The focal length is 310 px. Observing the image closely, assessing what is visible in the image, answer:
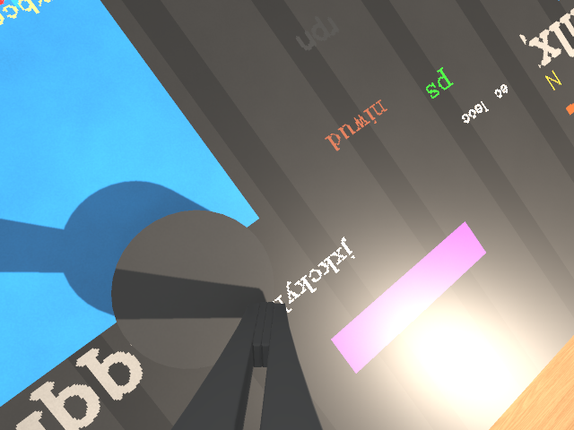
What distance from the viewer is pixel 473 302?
0.16 m

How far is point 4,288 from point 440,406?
20.3 cm

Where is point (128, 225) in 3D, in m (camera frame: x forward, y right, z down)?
(0.132, -0.068, 0.004)

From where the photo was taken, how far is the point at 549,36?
187 mm

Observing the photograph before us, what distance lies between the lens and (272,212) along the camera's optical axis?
0.14 metres

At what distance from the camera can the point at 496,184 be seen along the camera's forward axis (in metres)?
0.17

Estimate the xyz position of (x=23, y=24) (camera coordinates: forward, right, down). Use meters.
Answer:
(0.129, -0.110, -0.080)

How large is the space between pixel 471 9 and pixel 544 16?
0.05 metres

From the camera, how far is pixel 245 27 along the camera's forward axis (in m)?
0.15

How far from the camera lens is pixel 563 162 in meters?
0.18

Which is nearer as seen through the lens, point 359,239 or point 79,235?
point 79,235

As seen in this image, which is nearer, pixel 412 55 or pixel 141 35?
pixel 141 35

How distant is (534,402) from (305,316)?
132.2 cm

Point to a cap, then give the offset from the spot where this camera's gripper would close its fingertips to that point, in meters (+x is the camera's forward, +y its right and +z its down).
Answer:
(188, 287), offset (-0.001, -0.028, -0.009)

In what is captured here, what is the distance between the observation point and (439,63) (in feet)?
0.56

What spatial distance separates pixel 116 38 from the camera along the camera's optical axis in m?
0.14

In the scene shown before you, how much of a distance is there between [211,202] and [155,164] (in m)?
0.03
